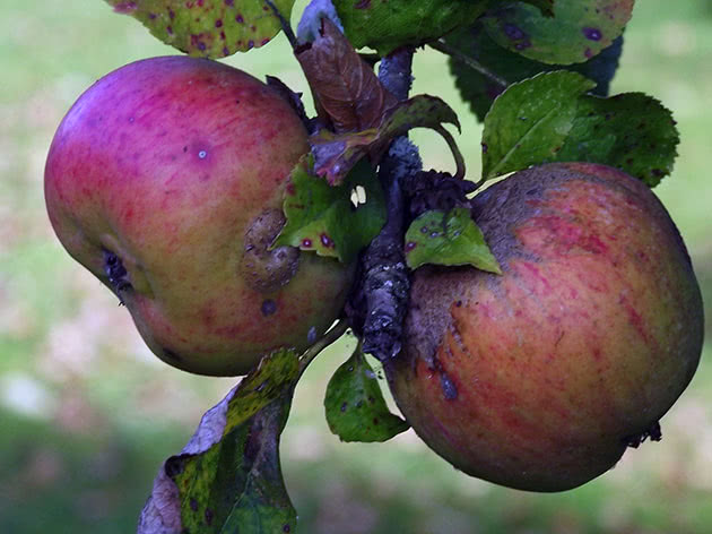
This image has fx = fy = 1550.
> open gripper how much for the apple at pixel (190, 210)?
About 7.4cm
